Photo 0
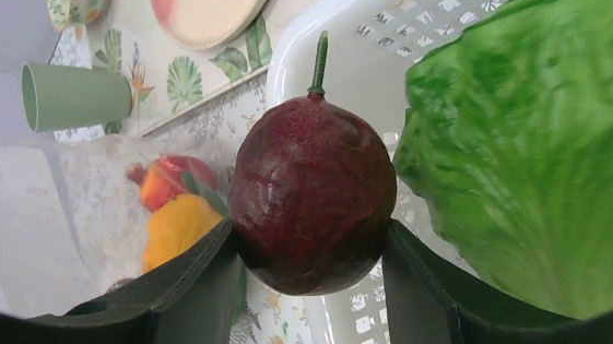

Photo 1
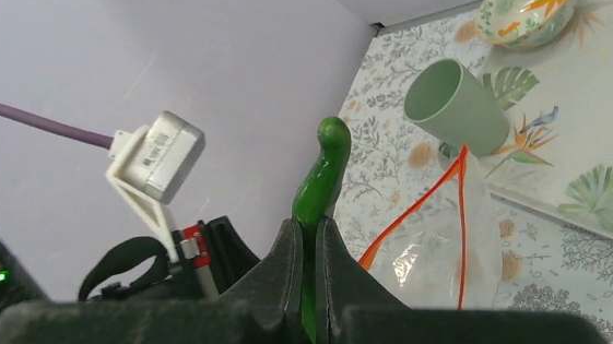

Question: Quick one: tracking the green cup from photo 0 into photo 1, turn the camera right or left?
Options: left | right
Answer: right

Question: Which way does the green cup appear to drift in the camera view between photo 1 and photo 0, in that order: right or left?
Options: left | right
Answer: left

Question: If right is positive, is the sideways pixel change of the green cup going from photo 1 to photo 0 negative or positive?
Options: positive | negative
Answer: negative

